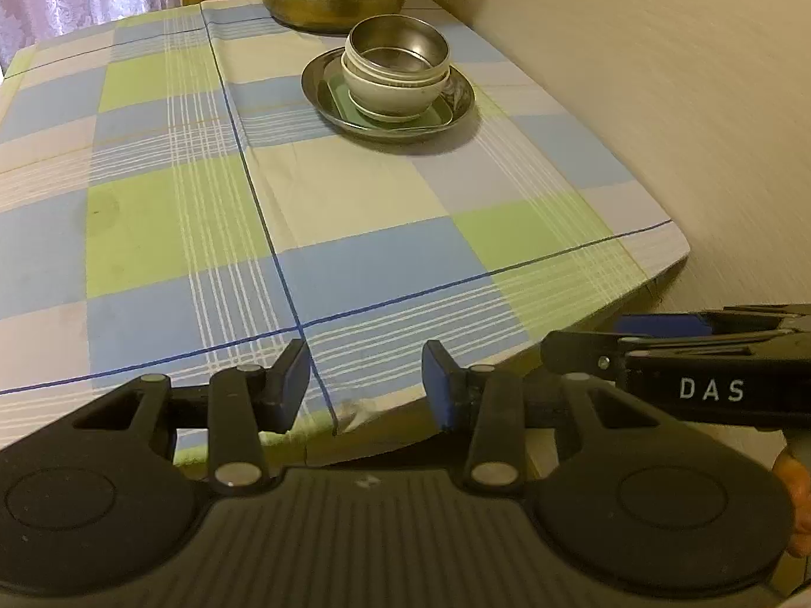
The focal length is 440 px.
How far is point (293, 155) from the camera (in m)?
0.470
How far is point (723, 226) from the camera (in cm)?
40.2
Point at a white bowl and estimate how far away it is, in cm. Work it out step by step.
Position in the image: (383, 99)
Edges: (347, 84), (437, 95)
Size in pixels = √((437 - 347)² + (95 - 84)²) = 91 px
Physical size ≈ 10.2 cm
Depth = focal length · physical size / size in pixels = 440 · 10.2 / 91 = 49.3 cm
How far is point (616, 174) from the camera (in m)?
0.514
